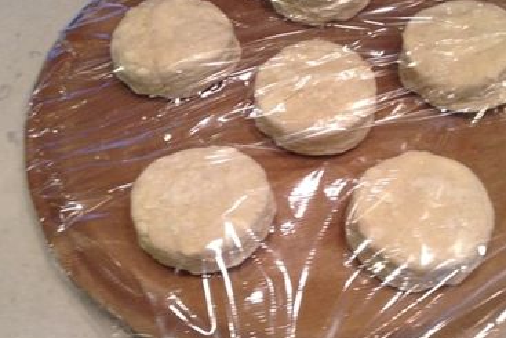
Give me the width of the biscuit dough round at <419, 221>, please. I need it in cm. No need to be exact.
7
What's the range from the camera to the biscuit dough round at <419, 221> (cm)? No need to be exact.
53
